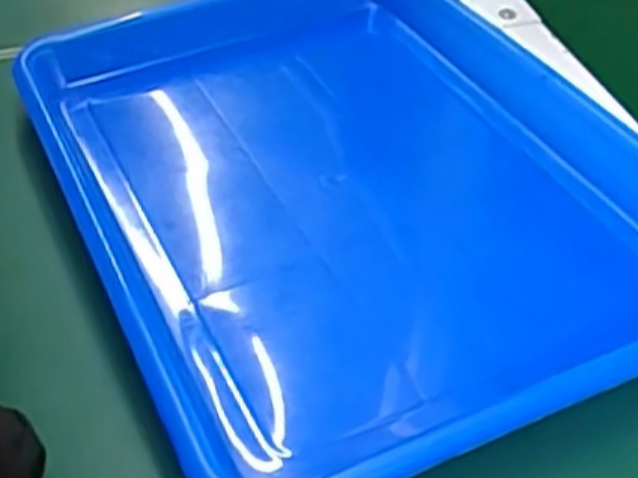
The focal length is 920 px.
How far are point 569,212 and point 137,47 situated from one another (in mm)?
255

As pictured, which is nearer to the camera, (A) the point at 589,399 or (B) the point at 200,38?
(A) the point at 589,399

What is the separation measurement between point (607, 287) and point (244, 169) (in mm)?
178

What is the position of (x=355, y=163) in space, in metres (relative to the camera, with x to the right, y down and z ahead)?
(0.019, -0.039, 0.476)

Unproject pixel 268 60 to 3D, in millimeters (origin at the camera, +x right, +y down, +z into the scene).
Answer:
(-30, -105, 537)

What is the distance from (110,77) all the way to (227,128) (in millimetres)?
92

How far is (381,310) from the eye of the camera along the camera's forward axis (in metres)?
0.394

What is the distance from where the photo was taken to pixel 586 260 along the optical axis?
0.418 metres

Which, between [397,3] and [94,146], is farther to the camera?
[397,3]

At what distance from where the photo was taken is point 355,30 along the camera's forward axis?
0.565m

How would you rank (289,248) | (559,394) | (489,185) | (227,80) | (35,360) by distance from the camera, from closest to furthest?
1. (559,394)
2. (35,360)
3. (289,248)
4. (489,185)
5. (227,80)

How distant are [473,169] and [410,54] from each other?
11.3cm

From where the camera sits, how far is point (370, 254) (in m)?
0.416

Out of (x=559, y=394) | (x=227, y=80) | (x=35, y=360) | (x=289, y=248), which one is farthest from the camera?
(x=227, y=80)

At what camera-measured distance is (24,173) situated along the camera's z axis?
1.540ft

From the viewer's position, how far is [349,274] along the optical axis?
1.335ft

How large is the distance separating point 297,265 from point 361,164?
87mm

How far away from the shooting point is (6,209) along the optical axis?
45.1cm

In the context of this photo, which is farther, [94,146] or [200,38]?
[200,38]

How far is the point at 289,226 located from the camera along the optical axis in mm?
430

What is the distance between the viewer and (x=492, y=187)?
463 millimetres

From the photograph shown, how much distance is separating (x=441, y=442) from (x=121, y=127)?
0.257m

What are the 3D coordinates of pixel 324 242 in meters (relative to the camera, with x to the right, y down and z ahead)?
(0.002, 0.001, 0.422)
